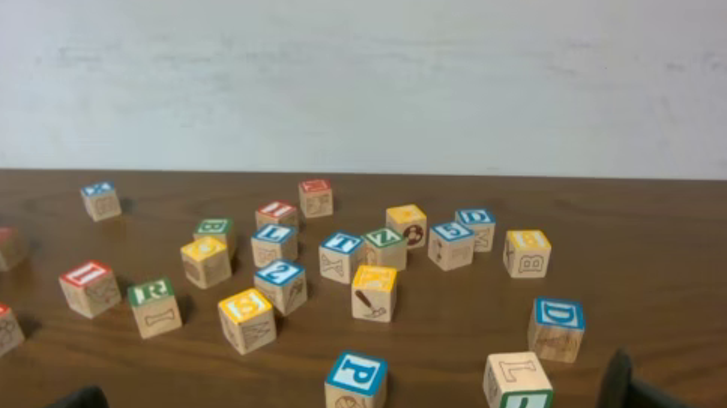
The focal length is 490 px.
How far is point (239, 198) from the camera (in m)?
0.573
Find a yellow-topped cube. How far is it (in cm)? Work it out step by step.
Location: (376, 278)
Edges: (372, 319), (375, 265)
Size in pixels = √((375 - 372)² + (319 - 265)²) = 54 px
Real size ≈ 4.1 cm
Depth = focal length × real size / size in pixels = 490 × 4.1 / 54 = 37.2 cm
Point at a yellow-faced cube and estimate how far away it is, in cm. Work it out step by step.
Location: (245, 311)
Edges: (237, 294), (259, 346)
Size in pixels = √((259 - 237)² + (346 - 294)²) = 56 px
Real size ≈ 4.1 cm
Depth = focal length × real size / size in pixels = 490 × 4.1 / 56 = 35.9 cm
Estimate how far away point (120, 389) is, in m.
0.326
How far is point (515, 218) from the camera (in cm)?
51.6
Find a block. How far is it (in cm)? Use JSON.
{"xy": [356, 383], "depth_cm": 28.5}
